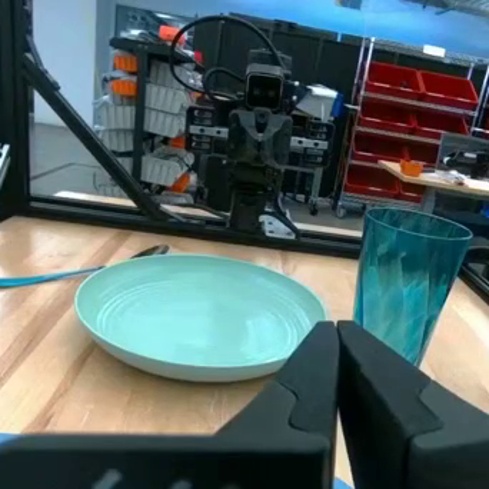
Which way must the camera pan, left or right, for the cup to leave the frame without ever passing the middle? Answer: Left.
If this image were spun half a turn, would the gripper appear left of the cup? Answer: No.
